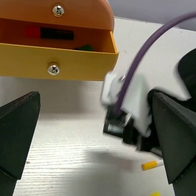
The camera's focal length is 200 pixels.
gripper advance needed to reach the red-pink cap at <32, 31> ... 0.25 meters
range to the drawer at <19, 58> from gripper tips ... 0.22 meters
end effector lateral offset to the red-pink cap at <32, 31> ... 0.14 meters to the left
